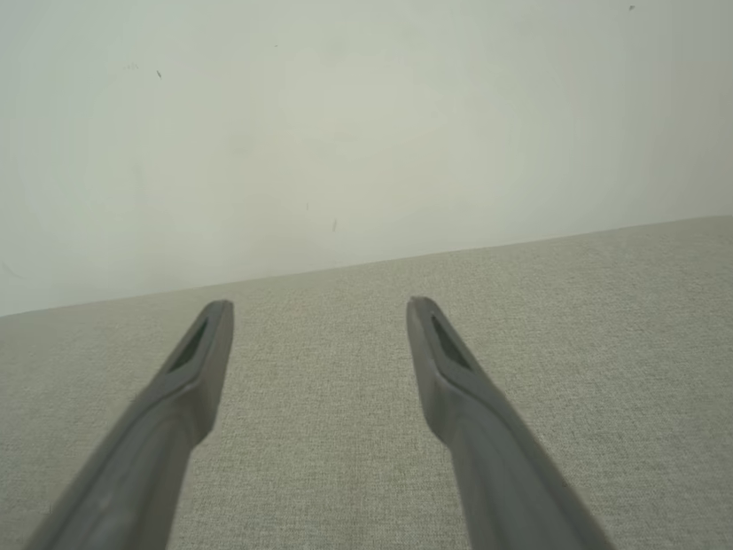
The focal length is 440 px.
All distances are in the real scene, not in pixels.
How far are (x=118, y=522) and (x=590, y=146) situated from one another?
64.1 centimetres

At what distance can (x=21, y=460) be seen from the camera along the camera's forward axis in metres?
0.27

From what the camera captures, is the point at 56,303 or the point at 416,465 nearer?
the point at 416,465

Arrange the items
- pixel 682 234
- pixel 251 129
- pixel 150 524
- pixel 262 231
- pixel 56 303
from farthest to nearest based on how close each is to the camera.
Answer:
pixel 56 303 → pixel 262 231 → pixel 251 129 → pixel 682 234 → pixel 150 524

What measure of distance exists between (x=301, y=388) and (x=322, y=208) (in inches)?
15.19

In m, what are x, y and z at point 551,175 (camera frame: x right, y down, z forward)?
(0.244, -0.131, 0.594)

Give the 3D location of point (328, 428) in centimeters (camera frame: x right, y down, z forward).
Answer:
(-2.2, 9.3, 25.7)

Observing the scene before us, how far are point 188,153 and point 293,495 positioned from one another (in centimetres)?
54.0

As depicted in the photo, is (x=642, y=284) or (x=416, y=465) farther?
(x=642, y=284)

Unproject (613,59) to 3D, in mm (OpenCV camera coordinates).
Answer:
(291, -253, 537)

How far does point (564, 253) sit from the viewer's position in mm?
426

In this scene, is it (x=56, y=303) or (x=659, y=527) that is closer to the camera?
(x=659, y=527)

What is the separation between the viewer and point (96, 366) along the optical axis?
364 mm

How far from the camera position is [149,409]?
0.243 ft

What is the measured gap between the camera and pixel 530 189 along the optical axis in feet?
1.98

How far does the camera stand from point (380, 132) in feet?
1.94

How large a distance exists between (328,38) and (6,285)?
2.319 ft

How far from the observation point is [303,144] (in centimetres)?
60.2

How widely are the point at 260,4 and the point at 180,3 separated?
0.341 ft

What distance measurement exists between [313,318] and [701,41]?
548 millimetres

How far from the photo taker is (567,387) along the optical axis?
0.847 feet

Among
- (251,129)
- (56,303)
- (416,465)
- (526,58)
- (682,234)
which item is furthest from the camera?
(56,303)

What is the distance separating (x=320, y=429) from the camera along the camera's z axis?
25.7 cm
